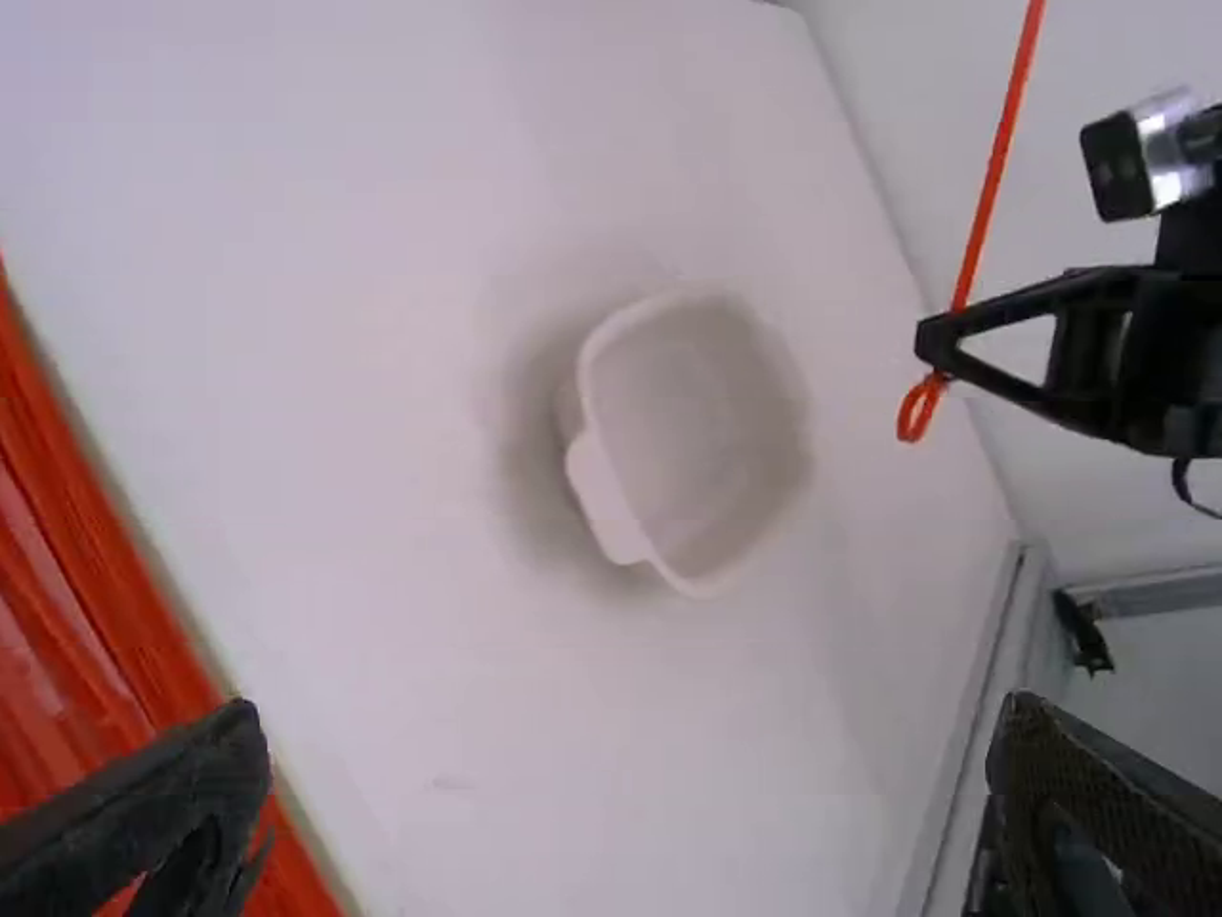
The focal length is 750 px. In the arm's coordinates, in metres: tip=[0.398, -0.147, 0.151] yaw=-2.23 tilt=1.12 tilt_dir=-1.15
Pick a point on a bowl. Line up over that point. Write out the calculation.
Bowl: pixel (678, 449)
Spot straight below the gripper: (179, 790)
Offset right in the picture ≈ 0.223 m
Offset up in the picture ≈ 0.192 m
Picture right, in the arm's axes = (cos(yaw), sin(yaw)) = (cos(-2.23), sin(-2.23)) = (-0.612, -0.790)
Picture up, in the arm's axes = (-sin(yaw), cos(yaw)) = (0.790, -0.612)
Move = offset right × picture right + offset up × picture up = 0.223 × (-0.612, -0.790) + 0.192 × (0.790, -0.612) = (0.015, -0.294) m
Goal = tip + move = (0.398, -0.147) + (0.015, -0.294) = (0.413, -0.441) m
Length of the move = √(0.015² + (-0.294)²) = 0.294 m
Lined up before moving (within 0.02 m)? 0.294 ≥ 0.02, so no
